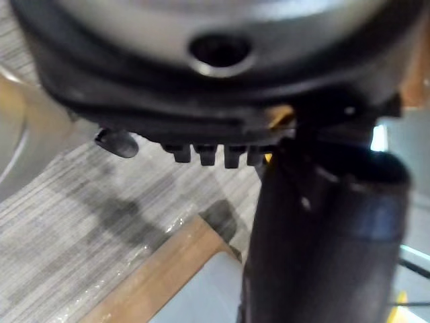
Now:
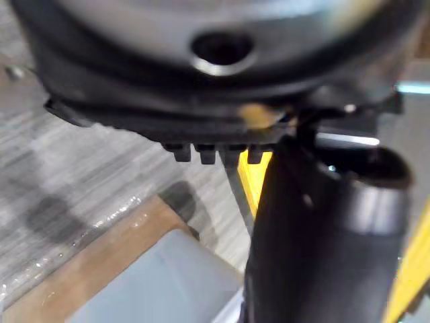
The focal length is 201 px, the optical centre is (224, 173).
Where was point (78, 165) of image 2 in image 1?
[128, 192]
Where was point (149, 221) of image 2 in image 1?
[193, 243]
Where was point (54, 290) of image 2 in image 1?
[109, 313]
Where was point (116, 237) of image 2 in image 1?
[163, 259]
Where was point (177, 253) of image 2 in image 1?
[224, 278]
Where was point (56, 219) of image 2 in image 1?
[109, 243]
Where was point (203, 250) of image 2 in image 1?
hidden
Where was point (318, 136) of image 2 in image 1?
moved
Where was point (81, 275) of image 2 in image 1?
[133, 298]
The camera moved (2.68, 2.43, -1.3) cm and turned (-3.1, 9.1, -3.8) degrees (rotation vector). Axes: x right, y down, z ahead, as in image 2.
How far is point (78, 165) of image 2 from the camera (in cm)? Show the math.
In image 1: (128, 192)
Lens distortion: small
Corrected for the turn = (128, 192) rotated by (3.1, -9.1, 3.8) degrees = (85, 174)
Disparity in y = 174 − 165 = 9 px, too small to triangulate
Depth ≈ 58.1 cm
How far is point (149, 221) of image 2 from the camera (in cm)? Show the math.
In image 1: (193, 243)
Lens distortion: small
Corrected for the turn = (193, 243) rotated by (3.1, -9.1, 3.8) degrees = (156, 230)
Disparity in y = 230 − 221 = 9 px, too small to triangulate
Depth ≈ 65.1 cm
